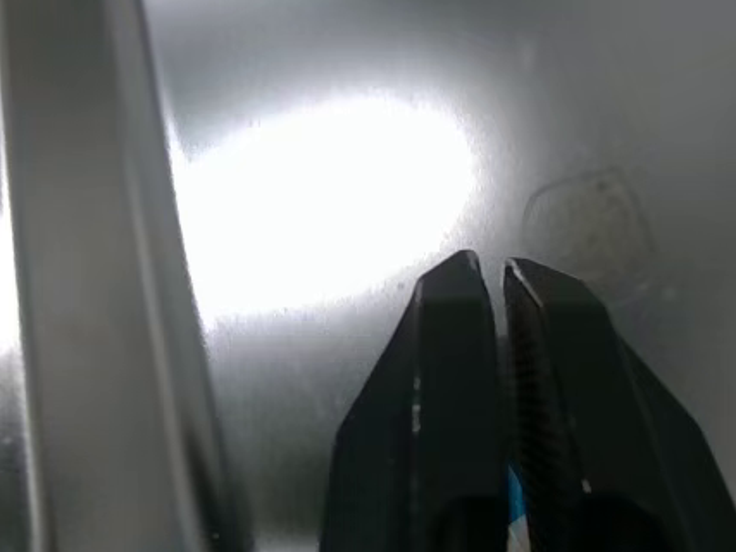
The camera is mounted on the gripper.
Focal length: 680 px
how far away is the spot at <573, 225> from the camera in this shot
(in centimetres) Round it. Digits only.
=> 12
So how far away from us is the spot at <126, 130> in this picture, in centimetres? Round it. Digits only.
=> 12
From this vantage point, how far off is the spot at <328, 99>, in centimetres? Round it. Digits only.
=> 13
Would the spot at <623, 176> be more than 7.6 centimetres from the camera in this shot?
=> Yes
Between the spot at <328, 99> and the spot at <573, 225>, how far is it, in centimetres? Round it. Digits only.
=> 5
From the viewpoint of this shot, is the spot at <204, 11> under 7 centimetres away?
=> No
